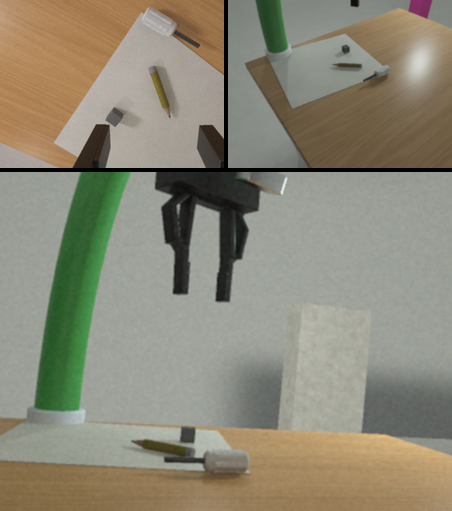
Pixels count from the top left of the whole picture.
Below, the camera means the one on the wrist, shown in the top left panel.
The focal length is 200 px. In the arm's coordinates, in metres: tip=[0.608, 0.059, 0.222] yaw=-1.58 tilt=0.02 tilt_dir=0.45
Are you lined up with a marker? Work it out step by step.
Marker: at (159, 89)
Spot straight below the gripper: (147, 76)
Offset right in the image ~ 0.019 m
Offset up in the image ~ -0.019 m
Image right, in the arm's axes = (cos(yaw), sin(yaw)) = (cos(-1.58), sin(-1.58)) = (-0.009, -1.000)
Image up, in the arm's axes = (-sin(yaw), cos(yaw)) = (1.000, -0.009)
Move = offset right * image right + offset up * image up = 0.019 * (-0.009, -1.000) + (-0.019) * (1.000, -0.009) = (-0.019, -0.019) m
Goal = tip + move = (0.608, 0.059) + (-0.019, -0.019) = (0.589, 0.040) m
Distance to move = sqrt((-0.019)**2 + (-0.019)**2) = 0.027 m
Lined up (within 0.02 m)? 0.027 >= 0.02, so no
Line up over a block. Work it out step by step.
Block: at (114, 117)
Spot straight below the gripper: (147, 76)
Offset right in the image ~ -0.054 m
Offset up in the image ~ -0.065 m
Image right, in the arm's axes = (cos(yaw), sin(yaw)) = (cos(-1.58), sin(-1.58)) = (-0.009, -1.000)
Image up, in the arm's axes = (-sin(yaw), cos(yaw)) = (1.000, -0.009)
Move = offset right * image right + offset up * image up = -0.054 * (-0.009, -1.000) + (-0.065) * (1.000, -0.009) = (-0.065, 0.055) m
Goal = tip + move = (0.608, 0.059) + (-0.065, 0.055) = (0.543, 0.114) m
Distance to move = sqrt((-0.065)**2 + 0.055**2) = 0.085 m
Lined up to begin with (within 0.02 m)? 0.085 >= 0.02, so no
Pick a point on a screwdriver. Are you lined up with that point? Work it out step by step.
Screwdriver: at (164, 25)
Spot straight below the gripper: (147, 76)
Offset right in the image ~ 0.021 m
Offset up in the image ~ 0.080 m
Image right, in the arm's axes = (cos(yaw), sin(yaw)) = (cos(-1.58), sin(-1.58)) = (-0.009, -1.000)
Image up, in the arm's axes = (-sin(yaw), cos(yaw)) = (1.000, -0.009)
Move = offset right * image right + offset up * image up = 0.021 * (-0.009, -1.000) + 0.080 * (1.000, -0.009) = (0.080, -0.022) m
Goal = tip + move = (0.608, 0.059) + (0.080, -0.022) = (0.688, 0.037) m
Distance to move = sqrt(0.080**2 + (-0.022)**2) = 0.083 m
Lined up (within 0.02 m)? 0.083 >= 0.02, so no
